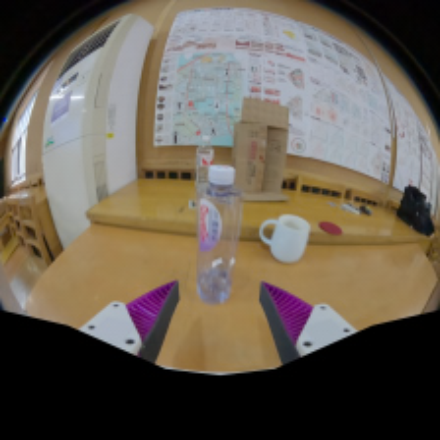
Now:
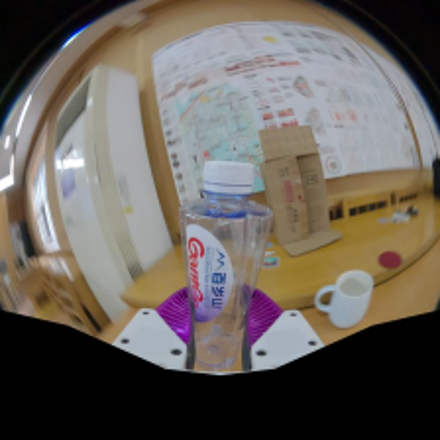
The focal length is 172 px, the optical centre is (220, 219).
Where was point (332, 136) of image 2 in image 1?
[306, 123]
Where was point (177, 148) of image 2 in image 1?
[166, 93]
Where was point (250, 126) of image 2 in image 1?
[237, 92]
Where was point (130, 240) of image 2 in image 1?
[104, 163]
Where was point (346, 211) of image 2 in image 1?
[299, 186]
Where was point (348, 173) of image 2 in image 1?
[310, 157]
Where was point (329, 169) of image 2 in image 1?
[293, 147]
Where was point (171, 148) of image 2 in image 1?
[161, 91]
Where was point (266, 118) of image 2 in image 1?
[253, 90]
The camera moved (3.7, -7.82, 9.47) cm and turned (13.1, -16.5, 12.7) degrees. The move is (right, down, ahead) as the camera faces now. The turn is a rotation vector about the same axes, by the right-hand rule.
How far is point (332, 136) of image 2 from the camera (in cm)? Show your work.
In image 1: (306, 123)
Lens distortion: too large to triangulate
Depth by eye ≈ 59.8 cm
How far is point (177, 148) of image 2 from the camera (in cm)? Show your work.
In image 1: (166, 93)
Lens distortion: too large to triangulate
Depth by eye ≈ 80.7 cm
